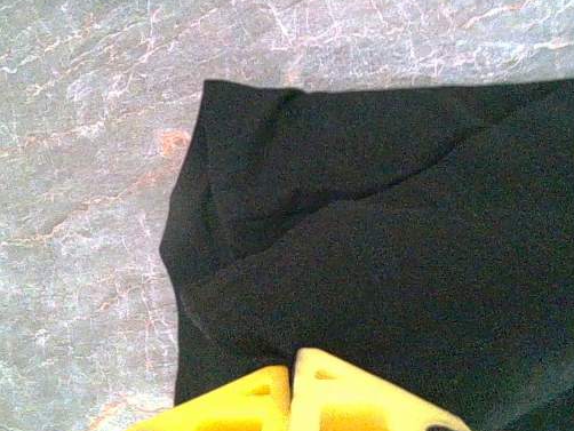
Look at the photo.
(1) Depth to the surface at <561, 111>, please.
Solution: 194 mm from the camera.
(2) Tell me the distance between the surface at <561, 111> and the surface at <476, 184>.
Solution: Estimated: 49 mm.
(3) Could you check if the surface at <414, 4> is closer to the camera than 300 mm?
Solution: Yep
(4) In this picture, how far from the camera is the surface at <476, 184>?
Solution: Roughly 198 mm from the viewpoint.
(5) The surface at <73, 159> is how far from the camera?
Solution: Looks like 278 mm.
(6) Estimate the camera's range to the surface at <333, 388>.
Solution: 75 mm or so.
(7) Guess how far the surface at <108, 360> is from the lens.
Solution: The depth is 266 mm.
